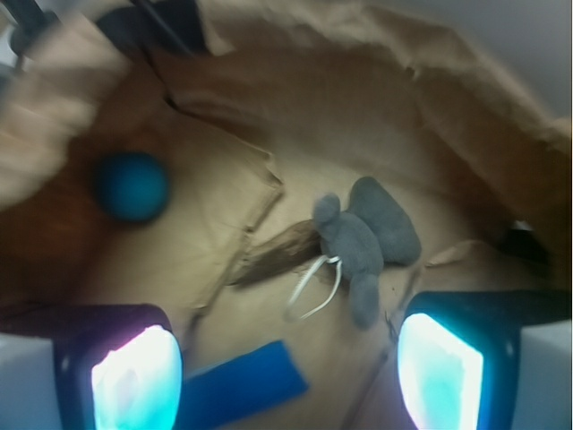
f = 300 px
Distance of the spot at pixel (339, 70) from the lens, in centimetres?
14.6 cm
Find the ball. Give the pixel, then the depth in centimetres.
(132, 185), 17.5 cm
